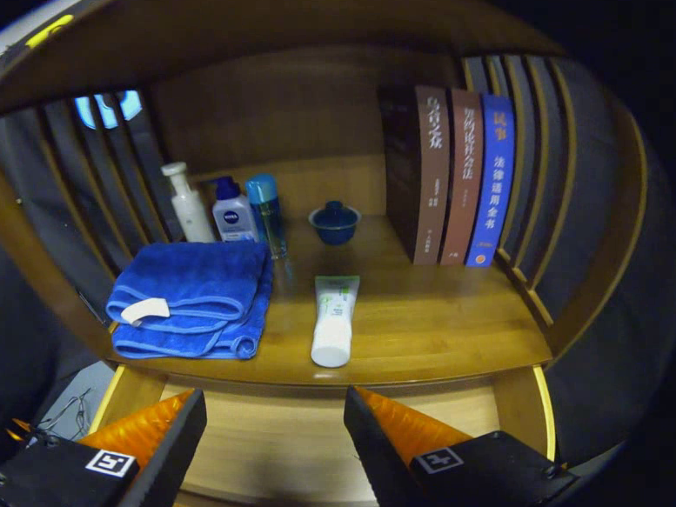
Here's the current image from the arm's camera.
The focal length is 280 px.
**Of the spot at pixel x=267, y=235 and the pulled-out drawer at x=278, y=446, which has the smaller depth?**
the pulled-out drawer at x=278, y=446

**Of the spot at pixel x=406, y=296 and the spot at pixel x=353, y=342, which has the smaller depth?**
the spot at pixel x=353, y=342

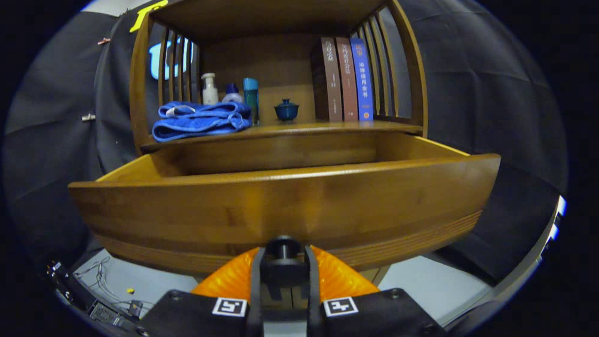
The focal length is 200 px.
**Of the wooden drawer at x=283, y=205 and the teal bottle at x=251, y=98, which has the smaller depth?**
the wooden drawer

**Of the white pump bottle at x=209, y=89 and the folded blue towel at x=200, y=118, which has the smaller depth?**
the folded blue towel

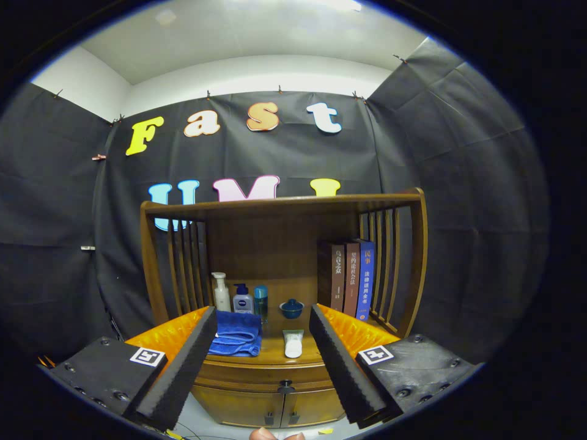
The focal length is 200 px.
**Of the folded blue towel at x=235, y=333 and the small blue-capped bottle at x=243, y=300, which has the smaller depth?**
the folded blue towel

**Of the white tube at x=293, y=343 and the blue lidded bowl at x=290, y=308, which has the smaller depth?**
the white tube

